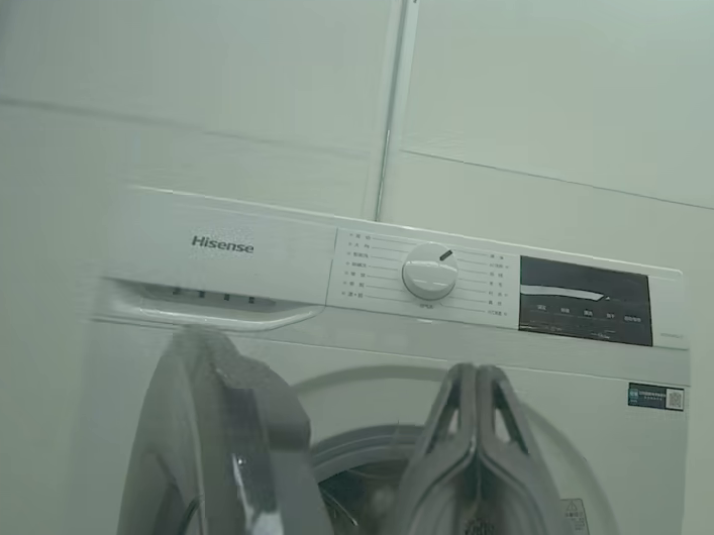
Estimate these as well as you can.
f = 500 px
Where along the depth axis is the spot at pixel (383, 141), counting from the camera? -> roughly 986 mm
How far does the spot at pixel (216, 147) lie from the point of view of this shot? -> roughly 981 mm
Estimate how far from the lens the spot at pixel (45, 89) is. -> roughly 1001 mm
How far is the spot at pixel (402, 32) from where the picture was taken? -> roughly 1009 mm
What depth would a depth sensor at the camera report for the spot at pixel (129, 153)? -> roughly 983 mm
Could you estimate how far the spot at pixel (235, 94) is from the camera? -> roughly 995 mm
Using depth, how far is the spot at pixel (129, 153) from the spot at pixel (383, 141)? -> roughly 447 mm
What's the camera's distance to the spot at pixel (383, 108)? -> roughly 989 mm
